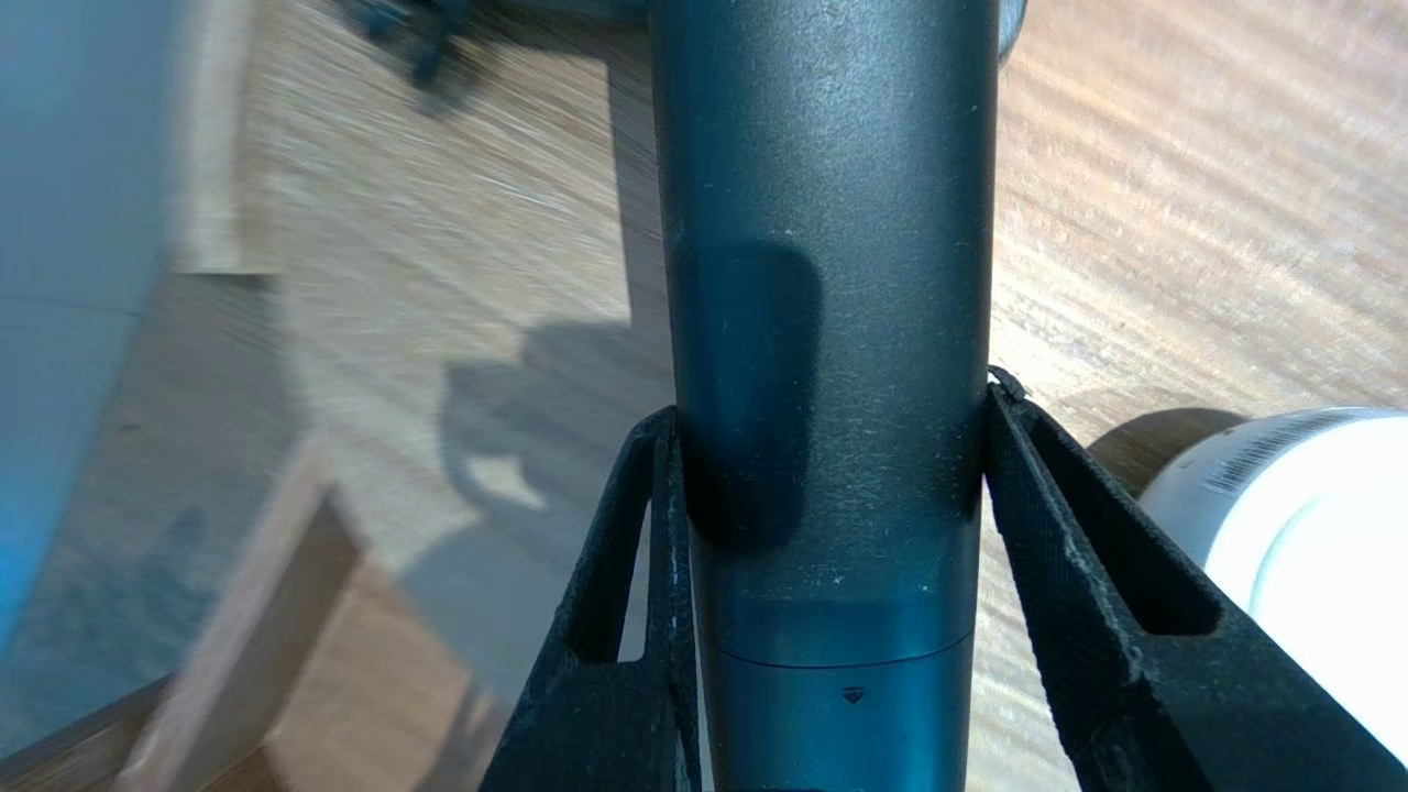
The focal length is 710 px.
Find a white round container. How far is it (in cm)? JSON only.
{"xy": [1278, 498], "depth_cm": 13.7}
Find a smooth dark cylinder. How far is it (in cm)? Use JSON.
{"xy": [828, 95], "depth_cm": 8.8}
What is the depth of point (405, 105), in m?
0.19
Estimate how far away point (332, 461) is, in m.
0.20
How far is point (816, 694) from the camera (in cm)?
10.5
